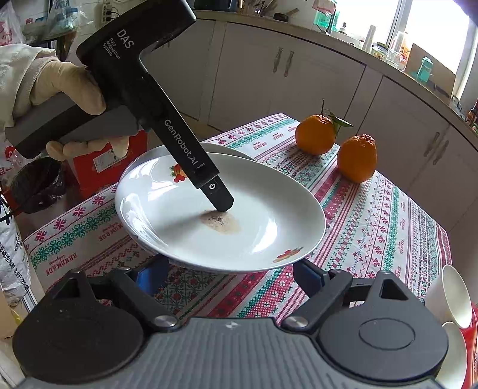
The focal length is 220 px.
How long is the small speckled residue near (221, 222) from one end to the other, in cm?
2.9 centimetres
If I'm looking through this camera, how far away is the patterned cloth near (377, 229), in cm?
30.7 centimetres
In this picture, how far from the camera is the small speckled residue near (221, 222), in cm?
17.0 centimetres
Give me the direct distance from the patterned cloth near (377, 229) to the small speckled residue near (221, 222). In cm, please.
28.4 centimetres
